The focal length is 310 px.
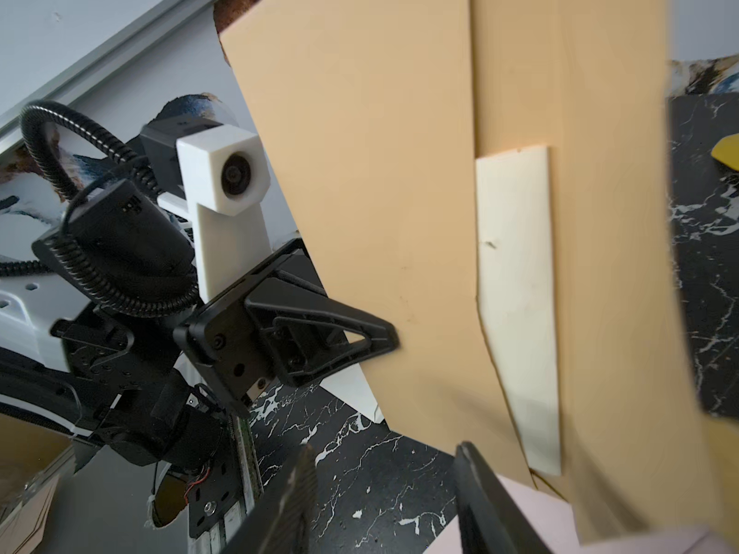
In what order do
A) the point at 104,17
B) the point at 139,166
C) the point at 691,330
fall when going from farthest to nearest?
the point at 104,17, the point at 691,330, the point at 139,166

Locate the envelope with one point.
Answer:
(387, 192)

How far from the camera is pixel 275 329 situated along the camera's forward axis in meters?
0.166

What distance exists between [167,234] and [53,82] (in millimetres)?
453

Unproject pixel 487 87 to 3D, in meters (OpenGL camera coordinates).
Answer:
(0.030, 0.045, -0.078)

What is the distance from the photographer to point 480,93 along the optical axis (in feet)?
0.262

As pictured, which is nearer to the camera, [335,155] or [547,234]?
[547,234]

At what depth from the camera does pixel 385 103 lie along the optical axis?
3.79 inches

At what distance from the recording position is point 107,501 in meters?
0.486

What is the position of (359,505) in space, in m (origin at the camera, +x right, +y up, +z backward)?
(-0.008, -0.198, -0.287)

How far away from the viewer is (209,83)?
0.550 metres

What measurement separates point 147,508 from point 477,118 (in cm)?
57.8

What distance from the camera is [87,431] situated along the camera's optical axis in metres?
0.317

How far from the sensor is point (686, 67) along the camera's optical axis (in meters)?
0.393

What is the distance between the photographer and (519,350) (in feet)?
0.365

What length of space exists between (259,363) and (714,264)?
0.369 metres

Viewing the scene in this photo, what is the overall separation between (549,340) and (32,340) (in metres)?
0.314

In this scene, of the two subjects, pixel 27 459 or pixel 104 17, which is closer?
pixel 104 17
